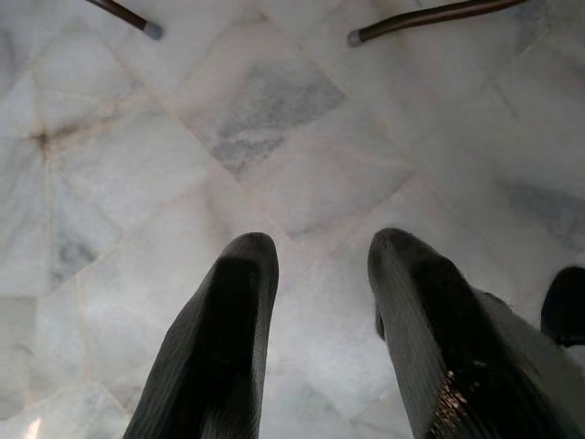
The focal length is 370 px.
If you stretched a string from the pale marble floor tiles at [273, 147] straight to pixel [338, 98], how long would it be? approx 14.5 centimeters
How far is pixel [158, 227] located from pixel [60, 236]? Around 20.4 centimeters, point to point.
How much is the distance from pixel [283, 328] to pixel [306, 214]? Around 20.6 centimeters.
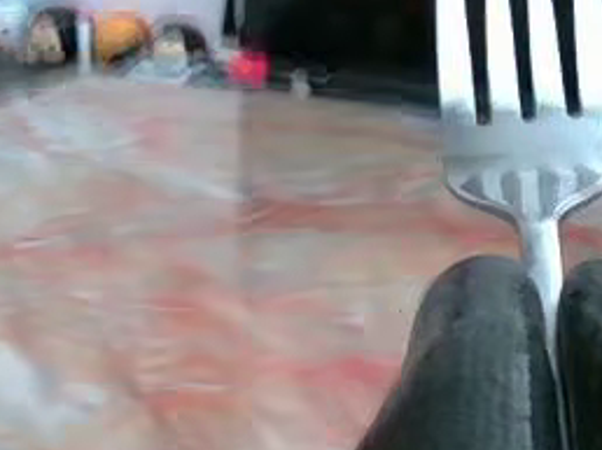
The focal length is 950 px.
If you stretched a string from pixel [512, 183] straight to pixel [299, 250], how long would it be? approx 40.2 centimeters
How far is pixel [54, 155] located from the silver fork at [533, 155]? Around 57.6 centimeters, point to point.
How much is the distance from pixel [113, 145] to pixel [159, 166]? Around 6.1 centimeters.
